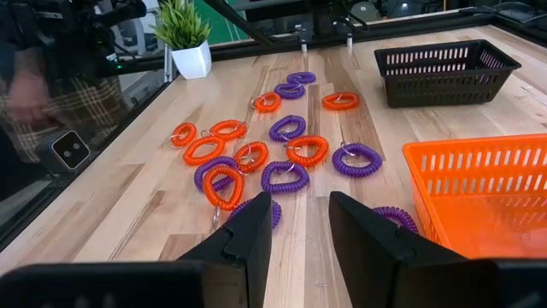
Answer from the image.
Query: If the purple coil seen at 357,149 is the target, which direction of camera turn would worsen the aim, right or left?
Result: left
Query: If the camera rolled a full turn around its lens axis, which side of the image would the purple coil be on, left or right?
Result: right
Query: Scanning this image left to right, as in English, would you reach the orange basket seen at 479,192 before or after the centre?
Result: after
Query: If the camera pans left, does the orange basket seen at 479,192 leave the frame later or earlier than whatever is at the centre right now?
Result: earlier
